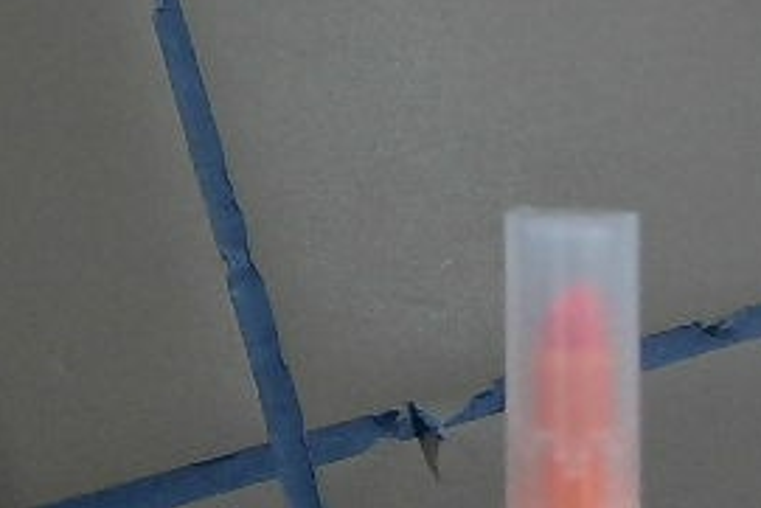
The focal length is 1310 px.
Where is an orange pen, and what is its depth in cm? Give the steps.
Pixel: (571, 259)
Edges: (509, 473), (638, 472)
Span in pixels = sqrt((638 - 509)^2 + (473 - 472)^2) = 129 px
Real span ≈ 1.5 cm
Depth = focal length * real span / span in pixels = 1310 * 1.5 / 129 = 15.2 cm
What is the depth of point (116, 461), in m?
0.34
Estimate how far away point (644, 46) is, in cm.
45.7
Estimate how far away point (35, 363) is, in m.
0.36
